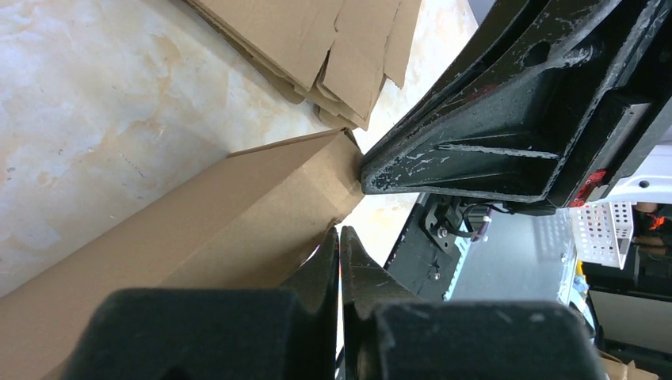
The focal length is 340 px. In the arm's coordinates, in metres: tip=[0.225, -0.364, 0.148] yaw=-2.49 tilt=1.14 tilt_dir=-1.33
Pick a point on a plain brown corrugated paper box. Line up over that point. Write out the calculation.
Plain brown corrugated paper box: pixel (231, 229)
Where the gripper would land: (221, 232)
Error right in the image ≈ -0.048 m (measured in the arm's xy plane; from this camera angle, the point appears right of the landing spot)
Error up in the image ≈ 0.001 m
Image right, in the arm's axes = (cos(yaw), sin(yaw)) = (cos(-2.49), sin(-2.49)) = (-0.795, -0.606)
Image up, in the arm's axes = (-sin(yaw), cos(yaw)) = (0.606, -0.795)
Move = error right × image right + error up × image up = -0.048 × (-0.795, -0.606) + 0.001 × (0.606, -0.795) = (0.039, 0.028) m
Goal = tip + move = (0.225, -0.364) + (0.039, 0.028) = (0.264, -0.336) m
Length of the move = √(0.039² + 0.028²) = 0.048 m
Lined up already (within 0.02 m)? 0.048 ≥ 0.02, so no
